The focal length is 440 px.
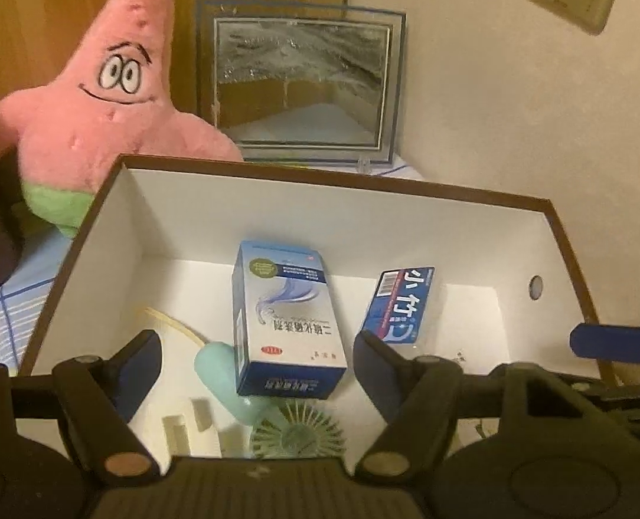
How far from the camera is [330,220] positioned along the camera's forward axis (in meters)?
0.337

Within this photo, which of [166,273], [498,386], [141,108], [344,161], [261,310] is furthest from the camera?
[344,161]

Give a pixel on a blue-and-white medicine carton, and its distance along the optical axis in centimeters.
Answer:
(287,318), 28.8 centimeters

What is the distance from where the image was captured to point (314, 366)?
0.876ft

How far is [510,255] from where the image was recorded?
1.185ft

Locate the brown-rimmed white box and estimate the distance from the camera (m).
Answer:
(128, 223), 0.315 m

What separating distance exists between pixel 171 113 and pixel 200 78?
8.7 cm

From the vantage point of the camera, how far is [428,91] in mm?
454

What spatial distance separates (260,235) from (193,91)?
0.616ft

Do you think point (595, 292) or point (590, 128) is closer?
point (590, 128)

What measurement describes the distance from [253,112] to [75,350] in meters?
0.300

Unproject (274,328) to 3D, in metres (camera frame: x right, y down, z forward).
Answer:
(-0.028, 0.044, 0.278)

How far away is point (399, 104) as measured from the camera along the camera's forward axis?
497 millimetres

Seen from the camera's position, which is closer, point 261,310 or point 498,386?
point 498,386

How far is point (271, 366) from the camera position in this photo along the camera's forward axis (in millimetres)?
260

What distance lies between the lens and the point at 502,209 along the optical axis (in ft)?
1.064

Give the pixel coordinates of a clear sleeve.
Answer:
[400,312]

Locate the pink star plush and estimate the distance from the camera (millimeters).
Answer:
(110, 105), 296 millimeters

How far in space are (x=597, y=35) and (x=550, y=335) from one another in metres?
0.241

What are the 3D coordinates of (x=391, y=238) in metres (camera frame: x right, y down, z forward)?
(0.058, -0.016, 0.352)

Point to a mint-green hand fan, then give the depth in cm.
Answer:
(299, 433), 26.6 cm

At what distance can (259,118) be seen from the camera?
1.447 ft
